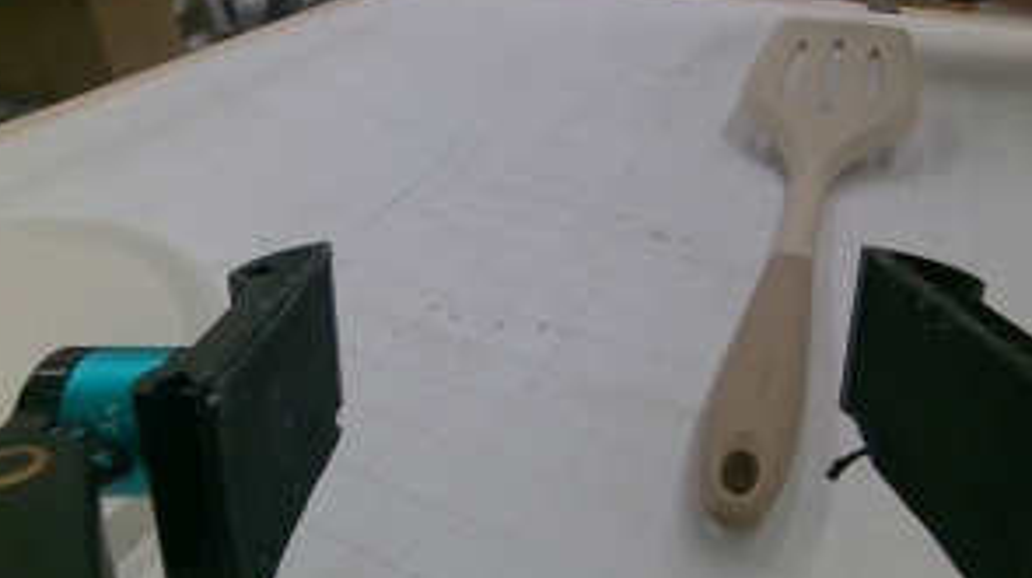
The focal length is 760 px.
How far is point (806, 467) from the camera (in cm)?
20.0
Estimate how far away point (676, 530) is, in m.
0.184
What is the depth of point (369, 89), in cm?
44.3
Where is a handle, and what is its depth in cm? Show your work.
Position in the image: (757, 397)
Opposite edges: (716, 384), (802, 399)
Apparent size = √((802 − 716)² + (399 − 384)²) = 87 px
Actual size ≈ 2.3 cm
Distance = focal length × actual size / apparent size = 760 × 2.3 / 87 = 20.1 cm
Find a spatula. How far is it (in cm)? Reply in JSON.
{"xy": [844, 92], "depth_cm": 35.0}
